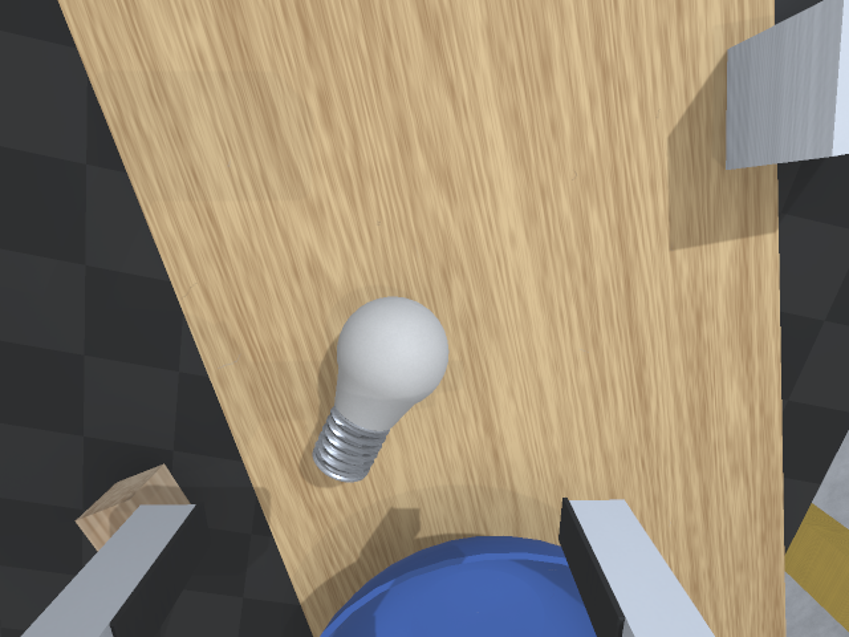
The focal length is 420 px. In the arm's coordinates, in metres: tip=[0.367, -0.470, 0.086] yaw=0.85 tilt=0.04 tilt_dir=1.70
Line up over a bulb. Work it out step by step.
Bulb: at (378, 381)
Where the gripper would land: (393, 412)
Error right in the image ≈ -0.004 m
Error up in the image ≈ 0.015 m
Image right, in the arm's axes = (cos(yaw), sin(yaw)) = (cos(0.85), sin(0.85)) = (0.660, 0.751)
Image up, in the arm's axes = (-sin(yaw), cos(yaw)) = (-0.751, 0.660)
Move = error right × image right + error up × image up = -0.004 × (0.660, 0.751) + 0.015 × (-0.751, 0.660) = (-0.014, 0.007) m
Goal = tip + move = (0.367, -0.470) + (-0.014, 0.007) = (0.353, -0.463) m
Length of the move = √((-0.014)² + 0.007²) = 0.016 m
Lined up to begin with (within 0.02 m)? 0.016 < 0.02, so yes
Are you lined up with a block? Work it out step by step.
Block: at (126, 500)
Where the gripper would land: (393, 412)
Error right in the image ≈ -0.113 m
Error up in the image ≈ -0.043 m
Image right, in the arm's axes = (cos(yaw), sin(yaw)) = (cos(0.85), sin(0.85)) = (0.660, 0.751)
Image up, in the arm's axes = (-sin(yaw), cos(yaw)) = (-0.751, 0.660)
Move = error right × image right + error up × image up = -0.113 × (0.660, 0.751) + (-0.043) × (-0.751, 0.660) = (-0.042, -0.113) m
Goal = tip + move = (0.367, -0.470) + (-0.042, -0.113) = (0.325, -0.583) m
Length of the move = √((-0.042)² + (-0.113)²) = 0.121 m
Lined up (within 0.02 m)? 0.121 ≥ 0.02, so no
